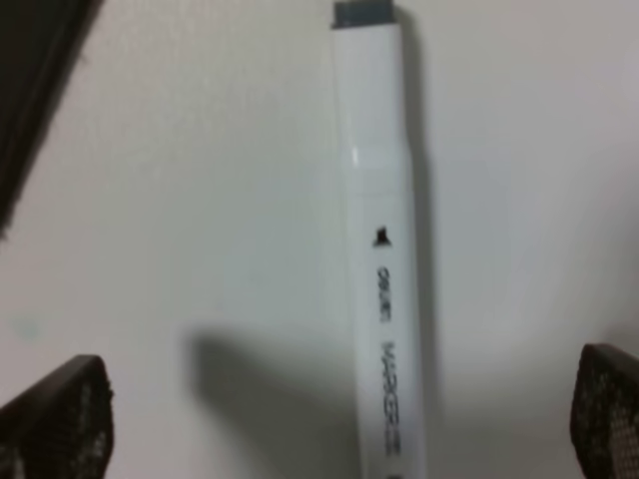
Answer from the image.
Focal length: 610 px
Q1. Please estimate how far the surface at <379, 361> lies from the surface at <270, 409>. (in mm) Number only.
A1. 39

Q2. Please estimate how far the surface at <57, 108> lies from the surface at <511, 252>. (in mm) Number only.
A2. 107

Q3. Please estimate how far the surface at <291, 314> lies from the surface at <331, 263>. (in mm) Number only.
A3. 17

Q4. How far into the scene is the surface at <379, 361>, counting from the camera, in mm? Number only.
A4. 134

